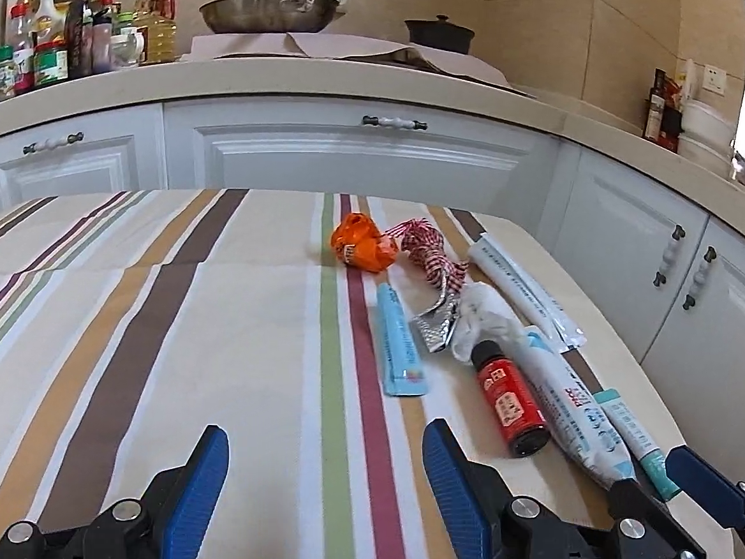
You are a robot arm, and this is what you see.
Q: quick check: the pot at (x=437, y=30) or the pan at (x=270, y=11) closer to cam?
A: the pan
Q: Measure the width of the orange wrapper at (x=360, y=243) from the image. (in centimetres) A rough figure will do.
A: 5cm
Q: Guess how far the blue sachet at (x=398, y=343) is from the lens. (in centimetres) A rough figure will do.
A: 22cm
Q: From this vantage point, how far off is the orange wrapper at (x=360, y=243)? (in centimetres) A rough figure will do.
A: 29cm
Q: Checking: how far is the red bottle at (x=507, y=400) from my camera right now? (in centimetres) A rough figure will do.
A: 18cm
